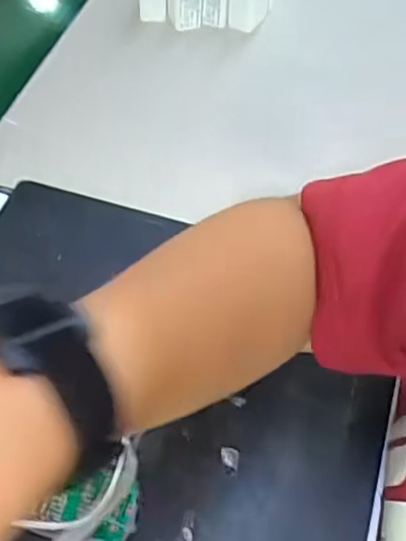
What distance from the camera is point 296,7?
729mm

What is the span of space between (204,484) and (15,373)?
0.20 m

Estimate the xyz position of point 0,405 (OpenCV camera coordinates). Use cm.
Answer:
(-5.4, 3.6, 15.5)

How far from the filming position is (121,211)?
444mm

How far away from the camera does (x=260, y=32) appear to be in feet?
2.00

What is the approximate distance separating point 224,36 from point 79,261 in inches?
11.68

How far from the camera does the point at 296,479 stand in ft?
1.09

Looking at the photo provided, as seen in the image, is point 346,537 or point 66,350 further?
point 346,537

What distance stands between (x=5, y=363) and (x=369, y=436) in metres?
0.24

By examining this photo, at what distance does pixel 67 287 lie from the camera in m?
0.41

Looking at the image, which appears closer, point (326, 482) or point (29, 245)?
point (326, 482)

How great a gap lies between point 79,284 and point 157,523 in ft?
0.55

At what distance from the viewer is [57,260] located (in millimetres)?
418

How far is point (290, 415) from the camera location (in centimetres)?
35.2

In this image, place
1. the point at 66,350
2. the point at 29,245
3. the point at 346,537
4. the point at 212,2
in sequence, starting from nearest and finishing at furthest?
1. the point at 66,350
2. the point at 346,537
3. the point at 29,245
4. the point at 212,2

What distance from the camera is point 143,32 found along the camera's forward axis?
1.957ft

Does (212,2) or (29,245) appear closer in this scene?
(29,245)

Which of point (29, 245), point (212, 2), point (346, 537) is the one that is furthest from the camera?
point (212, 2)

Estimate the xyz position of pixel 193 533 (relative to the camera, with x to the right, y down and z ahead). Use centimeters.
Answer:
(-0.5, 13.8, 31.6)

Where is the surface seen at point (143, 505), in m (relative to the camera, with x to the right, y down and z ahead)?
(-0.032, 0.126, 0.322)

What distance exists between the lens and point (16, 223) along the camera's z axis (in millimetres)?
435

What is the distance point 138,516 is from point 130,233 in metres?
0.20

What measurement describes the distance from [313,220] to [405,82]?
69.7cm
